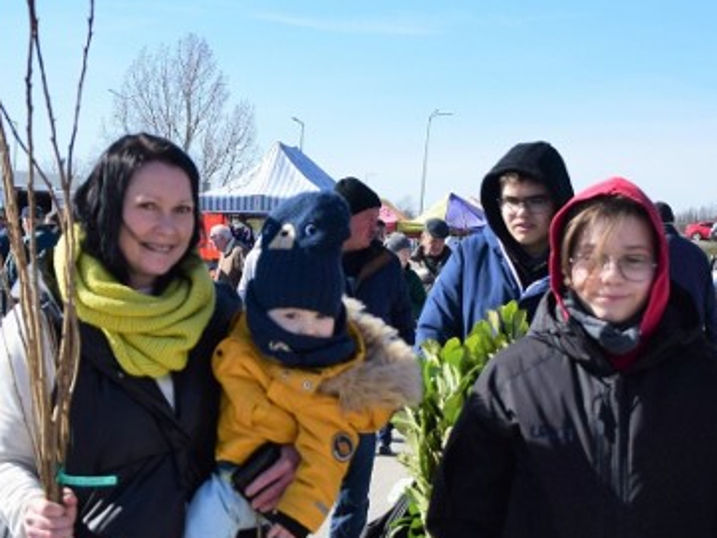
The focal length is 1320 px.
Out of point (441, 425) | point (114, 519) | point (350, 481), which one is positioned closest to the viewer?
point (114, 519)

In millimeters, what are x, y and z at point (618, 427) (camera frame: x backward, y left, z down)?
(-2686, -524, 322)

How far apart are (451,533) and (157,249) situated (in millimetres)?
866

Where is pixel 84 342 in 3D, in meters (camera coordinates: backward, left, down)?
(-2.61, 0.55, 0.15)

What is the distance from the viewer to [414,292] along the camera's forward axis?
13.5 m

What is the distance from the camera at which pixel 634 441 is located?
266 centimetres

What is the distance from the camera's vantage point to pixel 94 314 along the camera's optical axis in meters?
2.59

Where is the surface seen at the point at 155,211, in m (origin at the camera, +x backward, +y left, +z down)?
(-2.65, 0.41, -0.12)

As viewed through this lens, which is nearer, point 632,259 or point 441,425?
point 632,259

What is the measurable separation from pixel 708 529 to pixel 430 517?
0.57 meters

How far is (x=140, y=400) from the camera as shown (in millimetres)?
2624

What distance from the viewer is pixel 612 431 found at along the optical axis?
269 centimetres

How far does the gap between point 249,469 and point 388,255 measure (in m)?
4.59

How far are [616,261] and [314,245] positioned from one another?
641 mm

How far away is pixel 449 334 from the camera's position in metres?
4.81

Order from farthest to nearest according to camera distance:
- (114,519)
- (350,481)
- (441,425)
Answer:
(350,481) > (441,425) > (114,519)

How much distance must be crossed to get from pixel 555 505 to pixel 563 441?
13cm

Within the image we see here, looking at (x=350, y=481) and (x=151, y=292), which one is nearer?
(x=151, y=292)

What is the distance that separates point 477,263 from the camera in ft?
15.4

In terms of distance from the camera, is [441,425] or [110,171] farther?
[441,425]

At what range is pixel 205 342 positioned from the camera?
2.79 m

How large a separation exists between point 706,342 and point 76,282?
52.6 inches

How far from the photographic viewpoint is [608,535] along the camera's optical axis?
2653 mm
